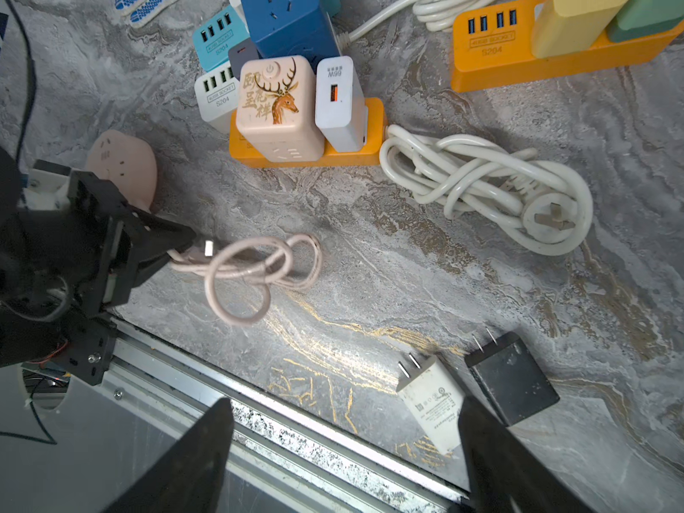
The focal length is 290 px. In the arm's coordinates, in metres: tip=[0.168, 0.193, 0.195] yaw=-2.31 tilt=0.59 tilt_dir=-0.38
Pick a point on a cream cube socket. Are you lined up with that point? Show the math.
Cream cube socket: pixel (277, 91)
Going straight down, the gripper lands at: (396, 325)
Error right in the picture ≈ -0.081 m
Error up in the picture ≈ 0.174 m
Picture right, in the arm's axes = (cos(yaw), sin(yaw)) = (cos(-2.31), sin(-2.31)) = (-0.674, -0.739)
Picture up, in the arm's axes = (-sin(yaw), cos(yaw)) = (0.739, -0.674)
Move = error right · picture right + error up · picture up = -0.081 · (-0.674, -0.739) + 0.174 · (0.739, -0.674) = (0.183, -0.057) m
Goal = tip + move = (0.168, 0.193) + (0.183, -0.057) = (0.351, 0.136) m
Distance to move = √(0.183² + (-0.057)²) = 0.192 m
Lined up (within 0.02 m)? 0.192 ≥ 0.02, so no
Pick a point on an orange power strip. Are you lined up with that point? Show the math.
Orange power strip: pixel (493, 59)
Going straight down, the gripper lands at: (396, 325)
Error right in the picture ≈ 0.085 m
Error up in the picture ≈ 0.214 m
Picture right, in the arm's axes = (cos(yaw), sin(yaw)) = (cos(-2.31), sin(-2.31)) = (-0.674, -0.739)
Picture up, in the arm's axes = (-sin(yaw), cos(yaw)) = (0.739, -0.674)
Move = error right · picture right + error up · picture up = 0.085 · (-0.674, -0.739) + 0.214 · (0.739, -0.674) = (0.101, -0.207) m
Goal = tip + move = (0.168, 0.193) + (0.101, -0.207) = (0.269, -0.014) m
Distance to move = √(0.101² + (-0.207)²) = 0.230 m
Lined up (within 0.02 m)? 0.230 ≥ 0.02, so no
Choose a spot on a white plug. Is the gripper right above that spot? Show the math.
White plug: pixel (340, 97)
Going straight down, the gripper lands at: (396, 325)
Error right in the picture ≈ -0.035 m
Error up in the picture ≈ 0.169 m
Picture right, in the arm's axes = (cos(yaw), sin(yaw)) = (cos(-2.31), sin(-2.31)) = (-0.674, -0.739)
Picture up, in the arm's axes = (-sin(yaw), cos(yaw)) = (0.739, -0.674)
Move = error right · picture right + error up · picture up = -0.035 · (-0.674, -0.739) + 0.169 · (0.739, -0.674) = (0.148, -0.088) m
Goal = tip + move = (0.168, 0.193) + (0.148, -0.088) = (0.316, 0.105) m
Distance to move = √(0.148² + (-0.088)²) = 0.172 m
Lined up (within 0.02 m)? 0.172 ≥ 0.02, so no
